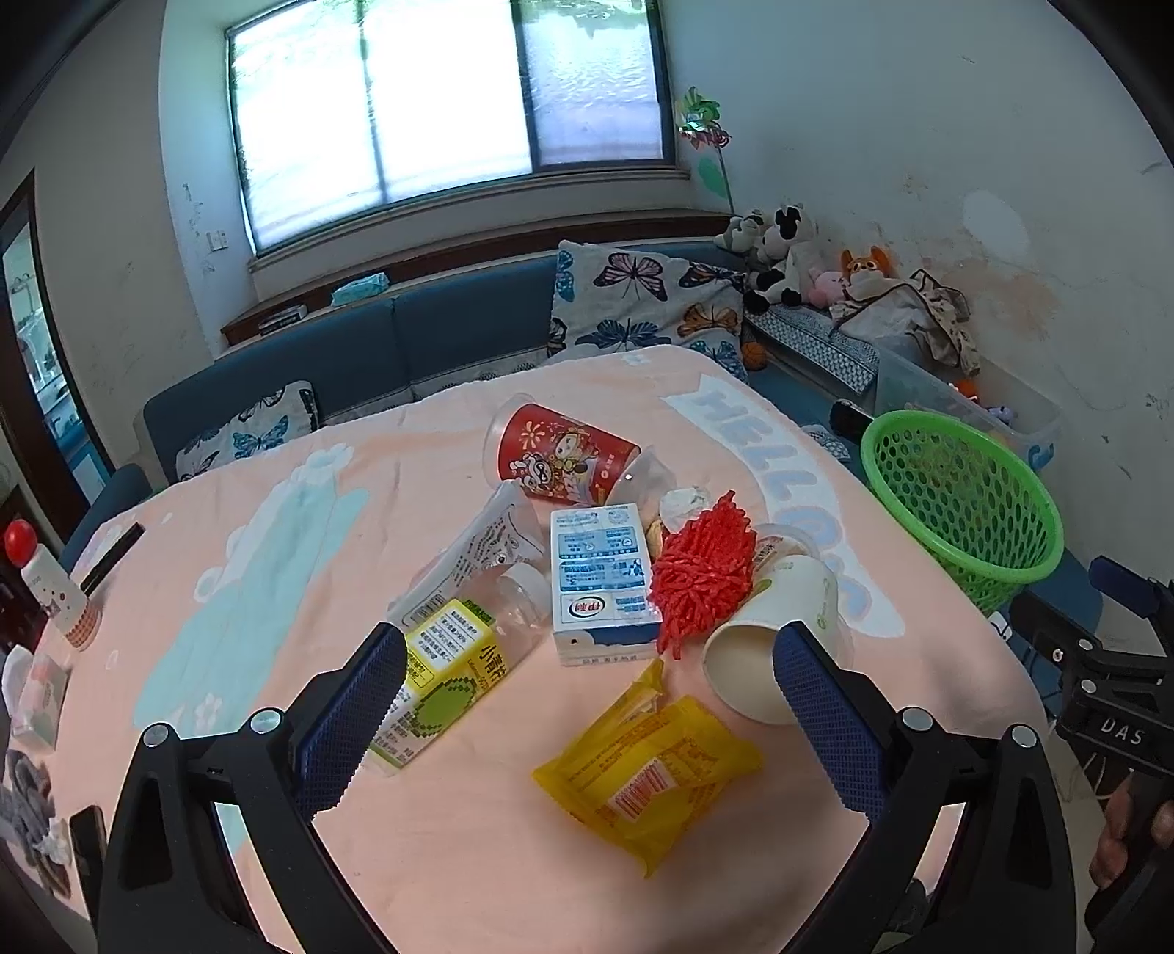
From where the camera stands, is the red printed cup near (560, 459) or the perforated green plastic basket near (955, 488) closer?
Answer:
The red printed cup
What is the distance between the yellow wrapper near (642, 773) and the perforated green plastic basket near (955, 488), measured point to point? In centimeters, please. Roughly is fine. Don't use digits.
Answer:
Fifty-four centimetres
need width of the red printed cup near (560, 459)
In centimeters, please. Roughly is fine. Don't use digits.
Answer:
Seven centimetres
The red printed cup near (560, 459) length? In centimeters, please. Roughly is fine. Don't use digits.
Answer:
Eleven centimetres
